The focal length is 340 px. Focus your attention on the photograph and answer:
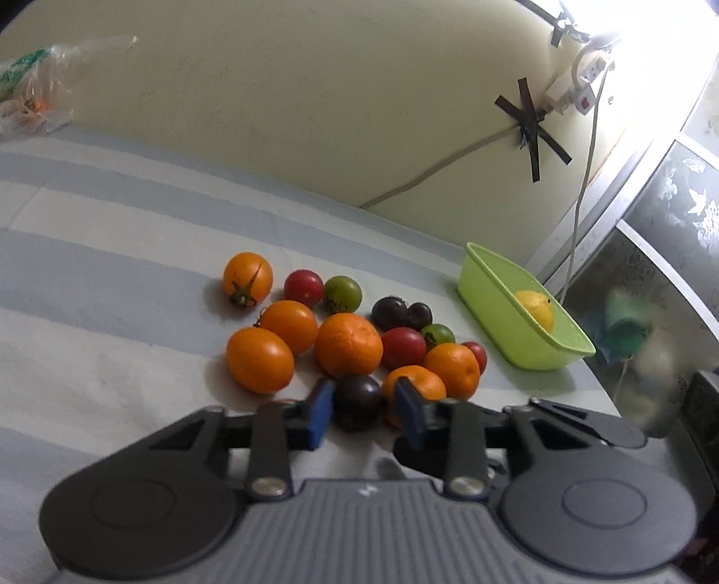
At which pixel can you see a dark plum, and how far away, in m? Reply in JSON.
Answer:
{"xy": [358, 401], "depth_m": 0.156}

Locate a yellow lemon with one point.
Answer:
(535, 307)

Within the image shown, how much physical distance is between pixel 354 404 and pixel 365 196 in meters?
0.379

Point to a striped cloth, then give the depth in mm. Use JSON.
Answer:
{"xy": [112, 251], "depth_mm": 159}

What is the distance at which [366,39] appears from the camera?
0.305 metres

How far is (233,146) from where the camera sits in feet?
1.162

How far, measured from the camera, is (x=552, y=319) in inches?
13.13

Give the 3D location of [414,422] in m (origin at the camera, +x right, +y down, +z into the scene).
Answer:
(0.016, 0.038, 0.108)

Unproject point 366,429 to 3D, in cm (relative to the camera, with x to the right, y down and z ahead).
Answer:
(-0.1, 6.2, 16.5)

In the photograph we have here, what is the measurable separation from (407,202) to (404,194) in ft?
0.052

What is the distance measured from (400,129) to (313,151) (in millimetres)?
121

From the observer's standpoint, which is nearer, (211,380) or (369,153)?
(211,380)

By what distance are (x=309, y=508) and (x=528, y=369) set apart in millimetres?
326

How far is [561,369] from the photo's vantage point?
1.288 ft

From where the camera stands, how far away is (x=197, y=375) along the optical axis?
5.50 inches

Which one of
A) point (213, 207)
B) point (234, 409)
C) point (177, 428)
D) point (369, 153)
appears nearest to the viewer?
point (177, 428)

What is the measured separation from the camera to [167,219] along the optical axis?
21.1 cm

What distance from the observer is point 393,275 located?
0.334 meters

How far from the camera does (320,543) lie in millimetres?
45

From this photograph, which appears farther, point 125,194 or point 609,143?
point 609,143
